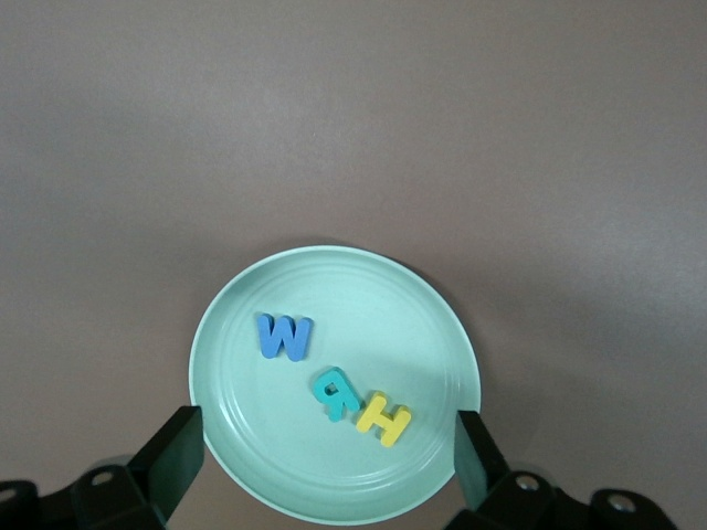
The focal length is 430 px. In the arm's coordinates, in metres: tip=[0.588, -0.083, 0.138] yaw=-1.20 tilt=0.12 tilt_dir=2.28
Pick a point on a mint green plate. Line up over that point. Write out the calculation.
Mint green plate: at (383, 328)
Spot straight below the gripper: (364, 332)
Error right in the image: about 0.014 m
Error up in the image: about 0.003 m
Image right, in the arm's axes = (cos(yaw), sin(yaw)) = (cos(-1.20), sin(-1.20)) = (0.362, -0.932)
Image up, in the arm's axes = (-sin(yaw), cos(yaw)) = (0.932, 0.362)
Move = error right * image right + error up * image up = 0.014 * (0.362, -0.932) + 0.003 * (0.932, 0.362) = (0.008, -0.012) m
New position = tip + move = (0.588, -0.083) + (0.008, -0.012) = (0.596, -0.095) m
Distance to move = sqrt(0.008^2 + (-0.012)^2) = 0.014 m
Lined up to begin with (within 0.02 m)? 0.014 < 0.02, so yes
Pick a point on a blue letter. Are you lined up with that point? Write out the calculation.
Blue letter: at (278, 334)
Spot straight below the gripper: (364, 332)
Error right in the image: about -0.060 m
Error up in the image: about 0.000 m
Image right, in the arm's axes = (cos(yaw), sin(yaw)) = (cos(-1.20), sin(-1.20)) = (0.362, -0.932)
Image up, in the arm's axes = (-sin(yaw), cos(yaw)) = (0.932, 0.362)
Move = error right * image right + error up * image up = -0.060 * (0.362, -0.932) + 0.000 * (0.932, 0.362) = (-0.022, 0.056) m
New position = tip + move = (0.588, -0.083) + (-0.022, 0.056) = (0.566, -0.027) m
Distance to move = sqrt((-0.022)^2 + 0.056^2) = 0.060 m
Lined up (within 0.02 m)? 0.060 >= 0.02, so no
